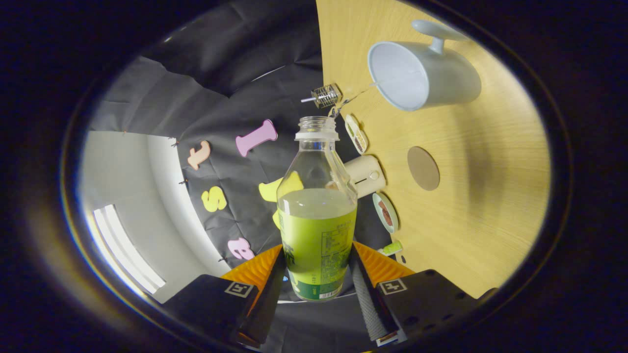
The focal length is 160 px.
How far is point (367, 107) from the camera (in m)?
0.46
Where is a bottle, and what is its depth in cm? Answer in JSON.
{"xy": [317, 205], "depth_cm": 9.3}
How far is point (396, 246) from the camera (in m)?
0.60
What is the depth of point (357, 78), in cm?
37.4
